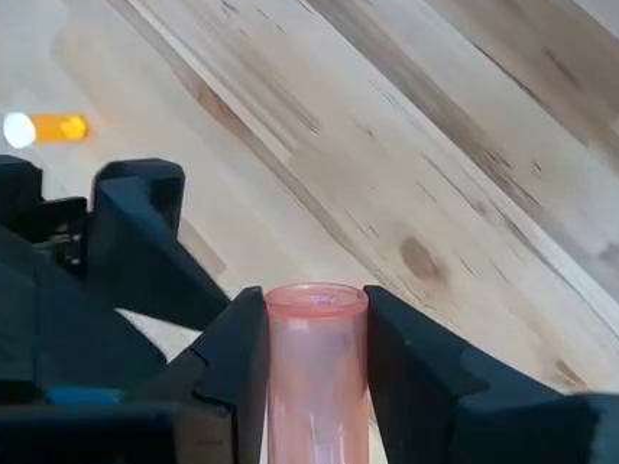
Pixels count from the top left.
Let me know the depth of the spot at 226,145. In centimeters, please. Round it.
34 cm
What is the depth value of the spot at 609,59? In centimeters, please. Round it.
24 cm
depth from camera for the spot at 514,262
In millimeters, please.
282 mm
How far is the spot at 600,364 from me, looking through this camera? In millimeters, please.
278 mm
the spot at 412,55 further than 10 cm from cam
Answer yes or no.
Yes
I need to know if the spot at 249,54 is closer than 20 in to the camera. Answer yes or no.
Yes
